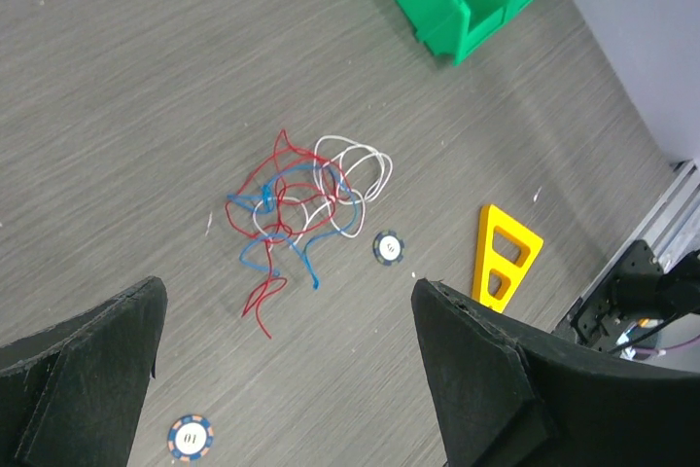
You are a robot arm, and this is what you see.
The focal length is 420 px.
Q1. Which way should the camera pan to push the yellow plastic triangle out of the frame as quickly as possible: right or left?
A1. Left

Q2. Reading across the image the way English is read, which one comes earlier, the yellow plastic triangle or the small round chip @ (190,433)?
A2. The small round chip

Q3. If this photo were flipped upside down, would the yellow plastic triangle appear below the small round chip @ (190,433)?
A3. Yes

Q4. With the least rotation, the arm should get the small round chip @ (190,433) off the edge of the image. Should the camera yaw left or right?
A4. Right

